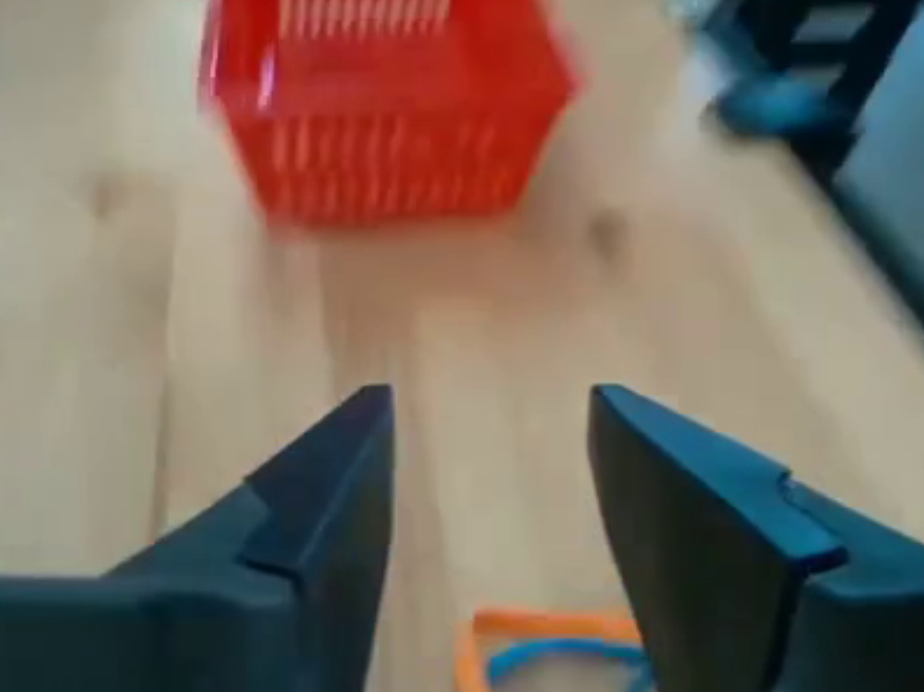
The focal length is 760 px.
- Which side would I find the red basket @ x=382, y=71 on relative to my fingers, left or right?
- left
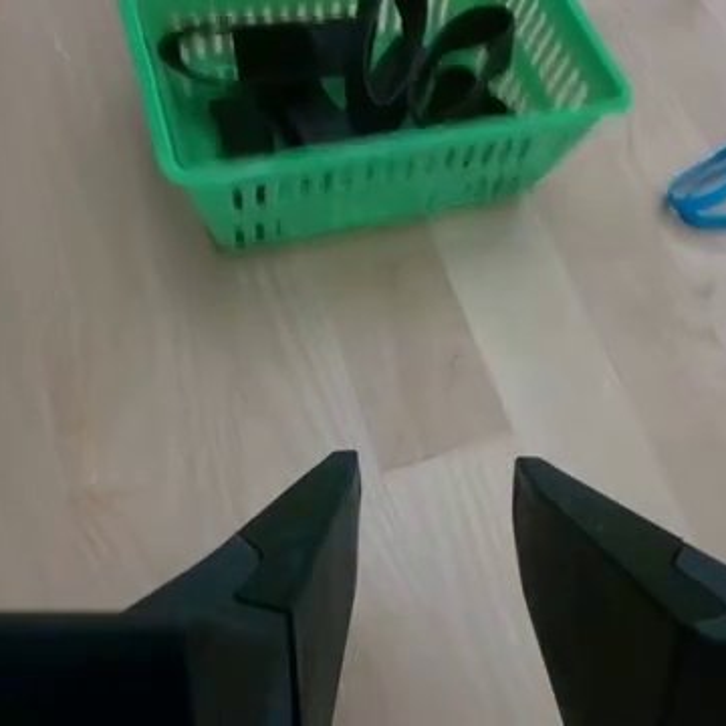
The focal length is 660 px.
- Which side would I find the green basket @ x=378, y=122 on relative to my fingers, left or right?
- left
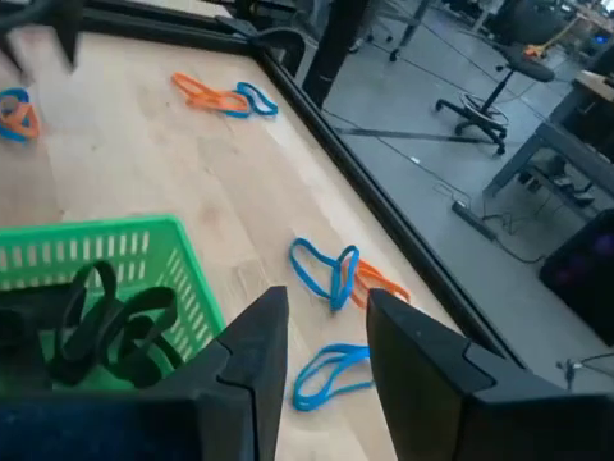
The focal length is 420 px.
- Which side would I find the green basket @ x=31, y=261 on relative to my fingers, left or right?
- left
